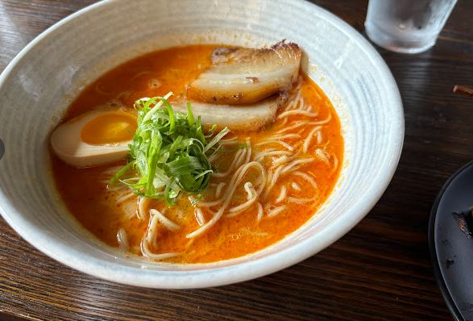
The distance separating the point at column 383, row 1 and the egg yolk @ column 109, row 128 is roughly 0.19 m.
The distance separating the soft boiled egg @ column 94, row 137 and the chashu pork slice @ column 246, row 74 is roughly 0.10 m.
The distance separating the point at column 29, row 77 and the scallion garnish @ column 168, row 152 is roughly 0.09 m.
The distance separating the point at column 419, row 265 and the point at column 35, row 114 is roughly 0.21 m.
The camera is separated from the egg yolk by 0.35 m.
